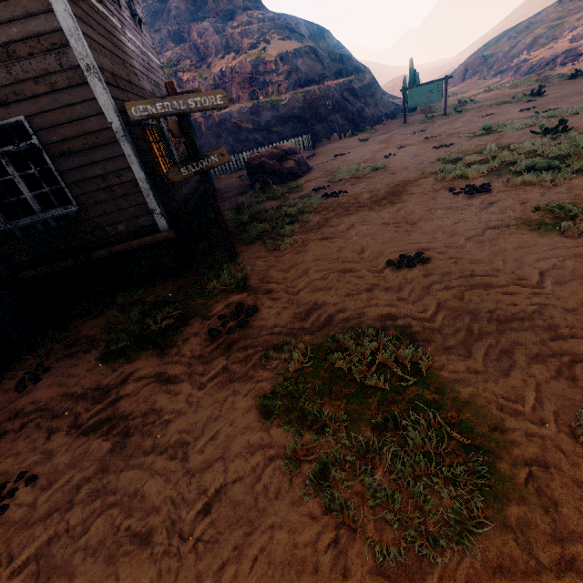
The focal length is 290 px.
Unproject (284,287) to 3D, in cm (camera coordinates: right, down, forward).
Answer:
(-11, -7, 482)

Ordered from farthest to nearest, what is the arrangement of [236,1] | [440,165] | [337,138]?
[236,1]
[337,138]
[440,165]

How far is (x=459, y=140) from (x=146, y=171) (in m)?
11.7

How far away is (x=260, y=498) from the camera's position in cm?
225

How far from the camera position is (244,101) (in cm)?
2389

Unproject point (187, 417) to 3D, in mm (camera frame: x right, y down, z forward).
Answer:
(-1085, 1313, 3033)

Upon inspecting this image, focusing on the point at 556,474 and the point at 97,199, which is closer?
the point at 556,474

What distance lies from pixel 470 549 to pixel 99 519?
105 inches

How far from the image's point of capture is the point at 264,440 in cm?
267

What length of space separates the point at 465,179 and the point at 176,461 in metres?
8.59

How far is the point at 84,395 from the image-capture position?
12.3ft

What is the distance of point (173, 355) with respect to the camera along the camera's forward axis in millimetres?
4020

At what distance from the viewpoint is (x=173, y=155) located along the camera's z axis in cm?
812

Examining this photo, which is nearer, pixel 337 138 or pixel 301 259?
pixel 301 259

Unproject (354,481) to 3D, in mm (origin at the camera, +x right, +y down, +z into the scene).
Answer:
(461, 1382, 2121)

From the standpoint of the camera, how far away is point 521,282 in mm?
3682

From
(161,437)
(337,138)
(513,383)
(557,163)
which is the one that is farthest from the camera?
(337,138)

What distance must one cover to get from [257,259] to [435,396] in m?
4.28

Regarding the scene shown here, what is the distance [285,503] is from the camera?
219cm

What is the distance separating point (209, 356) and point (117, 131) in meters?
4.20

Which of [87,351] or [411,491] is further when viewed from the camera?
[87,351]

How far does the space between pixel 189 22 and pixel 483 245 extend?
4527cm

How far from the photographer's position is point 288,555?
193 cm
